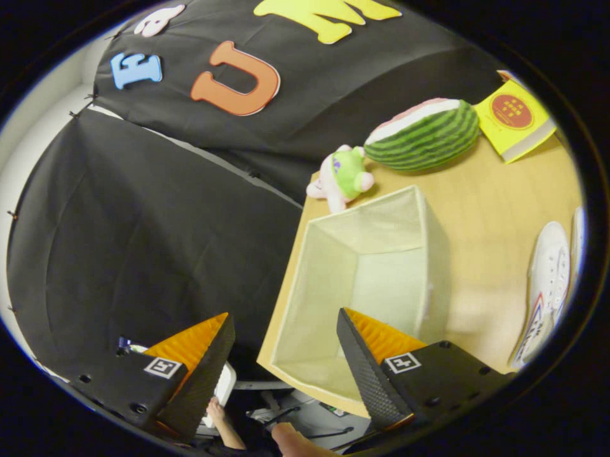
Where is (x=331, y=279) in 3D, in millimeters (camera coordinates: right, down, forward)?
(47, 101, 342)

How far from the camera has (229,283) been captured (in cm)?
83.7

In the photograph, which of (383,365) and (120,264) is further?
(120,264)

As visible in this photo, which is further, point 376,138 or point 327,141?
point 327,141

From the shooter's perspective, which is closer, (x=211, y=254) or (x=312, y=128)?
(x=312, y=128)

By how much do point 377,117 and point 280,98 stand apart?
1.007 ft

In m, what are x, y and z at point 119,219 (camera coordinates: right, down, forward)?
(-0.763, -0.045, 0.582)

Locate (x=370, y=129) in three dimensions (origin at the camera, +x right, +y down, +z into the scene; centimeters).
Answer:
(22.2, -36.5, 56.2)

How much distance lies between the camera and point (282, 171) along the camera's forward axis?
840 millimetres

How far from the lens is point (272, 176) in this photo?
88.2 centimetres

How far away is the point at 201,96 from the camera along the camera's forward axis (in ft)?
1.655

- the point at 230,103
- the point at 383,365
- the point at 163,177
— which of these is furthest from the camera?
the point at 163,177

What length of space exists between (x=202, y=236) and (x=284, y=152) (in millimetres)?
522

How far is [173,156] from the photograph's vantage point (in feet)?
2.382

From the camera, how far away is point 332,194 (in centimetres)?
50.8

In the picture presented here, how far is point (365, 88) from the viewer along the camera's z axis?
0.428 meters

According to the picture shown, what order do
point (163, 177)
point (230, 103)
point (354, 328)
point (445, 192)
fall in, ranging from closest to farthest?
point (354, 328)
point (445, 192)
point (230, 103)
point (163, 177)

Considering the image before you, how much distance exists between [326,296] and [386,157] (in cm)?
33.8

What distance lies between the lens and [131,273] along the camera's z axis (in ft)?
1.944

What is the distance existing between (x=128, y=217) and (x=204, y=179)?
1.317 feet

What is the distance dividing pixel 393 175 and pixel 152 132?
102.4 cm

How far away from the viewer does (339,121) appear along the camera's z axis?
0.561 meters

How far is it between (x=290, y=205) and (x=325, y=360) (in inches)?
33.02
